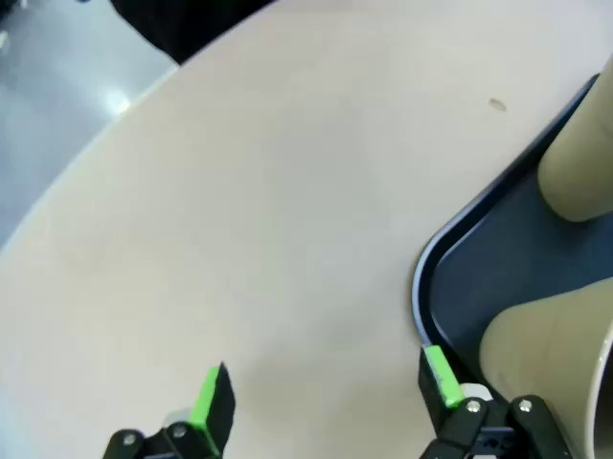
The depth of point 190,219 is 27.0 cm.
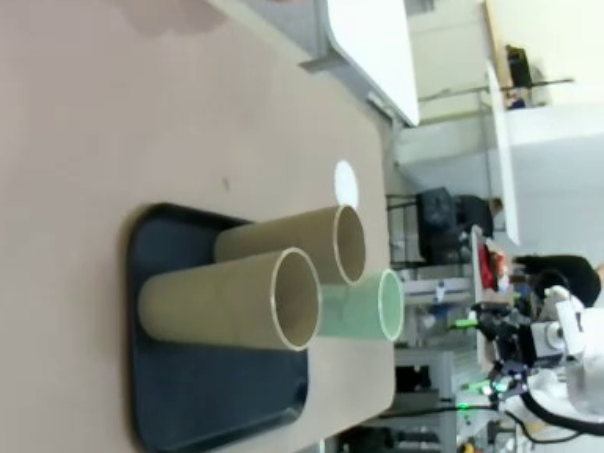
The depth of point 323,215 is 59.5 cm.
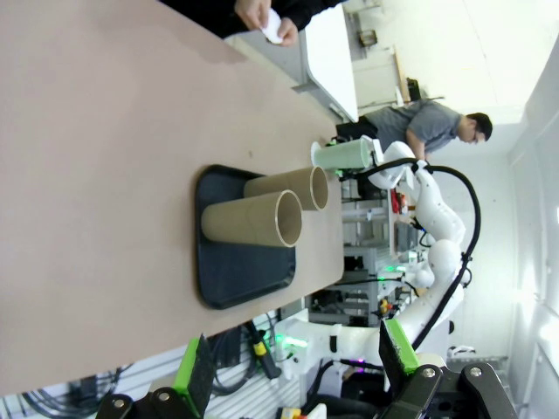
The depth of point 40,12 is 25.6 cm.
